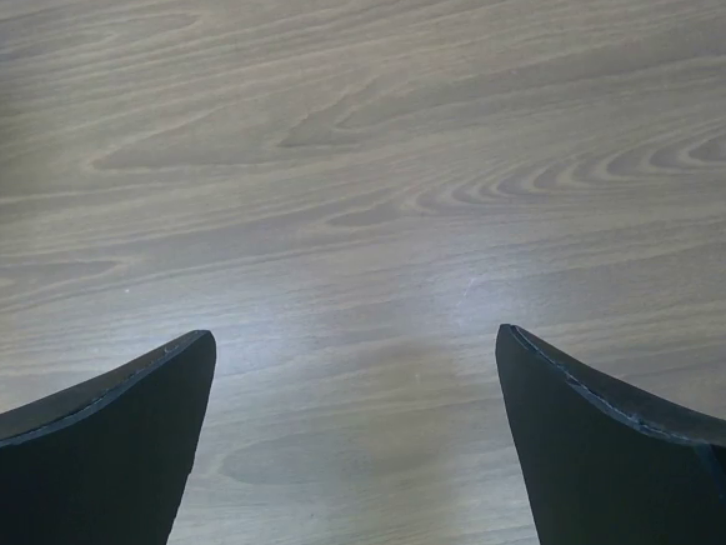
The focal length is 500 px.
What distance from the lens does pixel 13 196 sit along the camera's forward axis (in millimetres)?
345

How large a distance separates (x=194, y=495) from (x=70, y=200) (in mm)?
213

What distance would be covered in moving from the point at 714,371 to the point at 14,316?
0.440 metres

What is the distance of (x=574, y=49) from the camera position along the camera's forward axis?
0.315 meters

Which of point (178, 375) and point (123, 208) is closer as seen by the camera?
point (178, 375)

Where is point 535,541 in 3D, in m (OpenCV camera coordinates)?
(0.098, 0.153, 0.274)

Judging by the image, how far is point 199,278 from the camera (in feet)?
1.052

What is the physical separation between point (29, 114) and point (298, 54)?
19.8cm

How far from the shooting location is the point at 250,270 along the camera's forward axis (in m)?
0.317

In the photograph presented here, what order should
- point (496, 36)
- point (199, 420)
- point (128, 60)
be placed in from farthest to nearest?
1. point (128, 60)
2. point (496, 36)
3. point (199, 420)

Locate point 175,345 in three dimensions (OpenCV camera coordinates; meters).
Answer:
(-0.048, 0.019, 0.128)

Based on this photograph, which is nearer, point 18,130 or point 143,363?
point 143,363

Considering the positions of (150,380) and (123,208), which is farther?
(123,208)

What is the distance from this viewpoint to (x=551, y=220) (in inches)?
11.83

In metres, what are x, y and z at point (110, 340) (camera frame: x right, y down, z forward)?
(-0.164, 0.044, 0.321)

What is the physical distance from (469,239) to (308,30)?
0.181 meters

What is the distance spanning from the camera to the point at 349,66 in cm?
33.1

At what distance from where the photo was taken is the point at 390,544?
0.928ft

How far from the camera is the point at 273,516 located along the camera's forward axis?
293 mm

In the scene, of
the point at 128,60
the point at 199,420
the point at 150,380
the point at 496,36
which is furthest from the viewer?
the point at 128,60

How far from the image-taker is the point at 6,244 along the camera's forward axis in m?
0.340

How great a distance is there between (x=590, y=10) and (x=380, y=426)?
29.8cm
